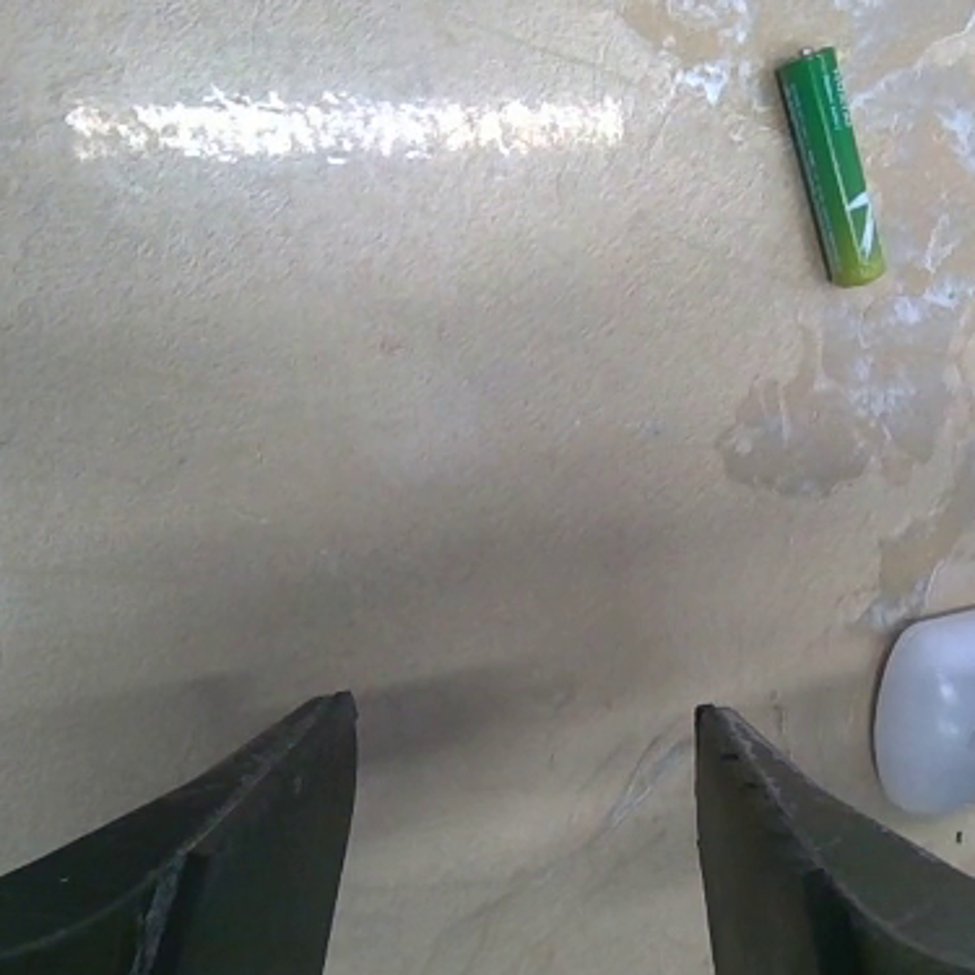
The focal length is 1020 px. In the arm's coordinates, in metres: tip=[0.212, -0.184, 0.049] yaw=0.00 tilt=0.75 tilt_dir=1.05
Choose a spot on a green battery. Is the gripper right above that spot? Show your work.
Green battery: at (812, 89)
Spot straight below the gripper: (437, 648)
Offset right in the image: about 0.069 m
Offset up in the image: about 0.099 m
Image right, in the arm's axes = (cos(yaw), sin(yaw)) = (cos(0.00), sin(0.00)) = (1.000, 0.000)
Image up, in the arm's axes = (-sin(yaw), cos(yaw)) = (0.000, 1.000)
Move = offset right * image right + offset up * image up = 0.069 * (1.000, 0.000) + 0.099 * (0.000, 1.000) = (0.069, 0.099) m
Goal = tip + move = (0.212, -0.184) + (0.069, 0.099) = (0.281, -0.085) m
Distance to move = sqrt(0.069^2 + 0.099^2) = 0.121 m
Lined up (within 0.02 m)? 0.121 >= 0.02, so no
